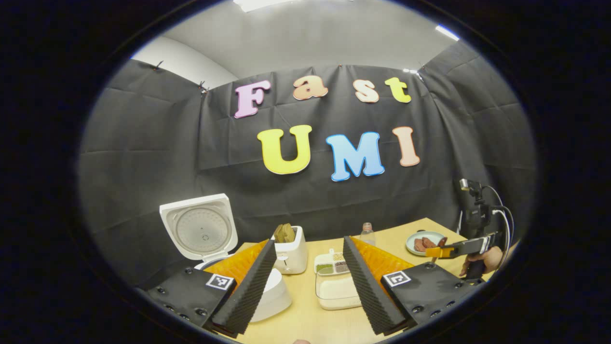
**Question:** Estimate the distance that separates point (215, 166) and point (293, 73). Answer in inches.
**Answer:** About 39.1 in.

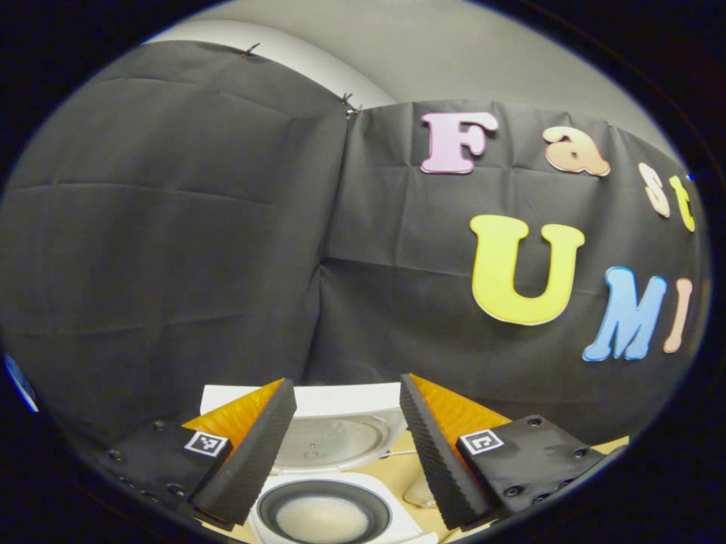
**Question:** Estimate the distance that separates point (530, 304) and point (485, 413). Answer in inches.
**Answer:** About 25.9 in.

